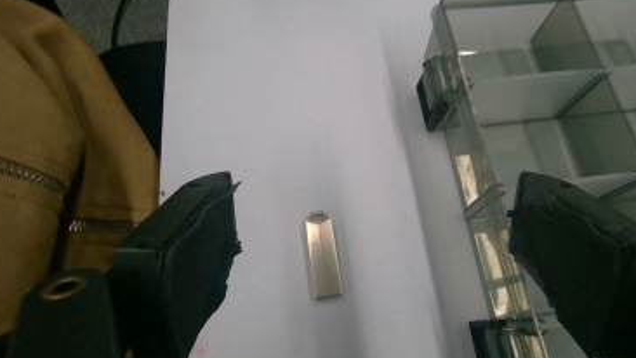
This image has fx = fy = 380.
<question>What's the small silver USB stick's width?</question>
<answer>approx. 14 millimeters</answer>
<question>Please estimate the real-world length of the small silver USB stick, taking its longest visible dimension.</question>
<answer>approx. 36 millimeters</answer>
<question>Please report the distance between the lens and the tan sleeve.</question>
<answer>approx. 177 millimeters</answer>
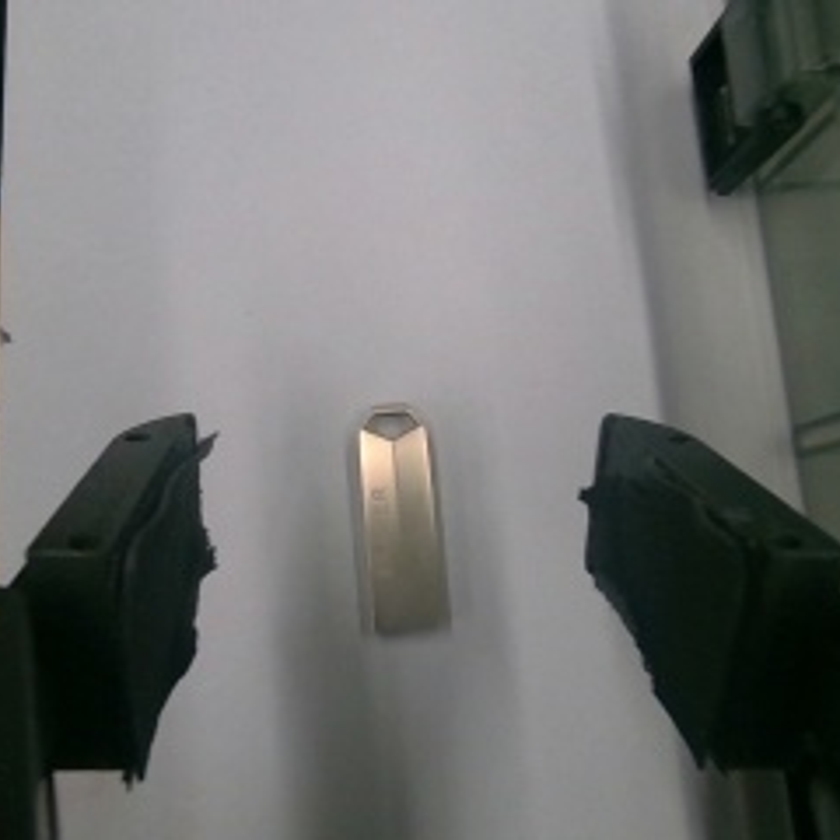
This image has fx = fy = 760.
<question>What's the small silver USB flash drive's width?</question>
<answer>approx. 13 millimeters</answer>
<question>Please estimate the real-world length of the small silver USB flash drive, taking its longest visible dimension.</question>
<answer>approx. 38 millimeters</answer>
<question>Please report the distance between the lens and the small silver USB flash drive.</question>
<answer>approx. 130 millimeters</answer>
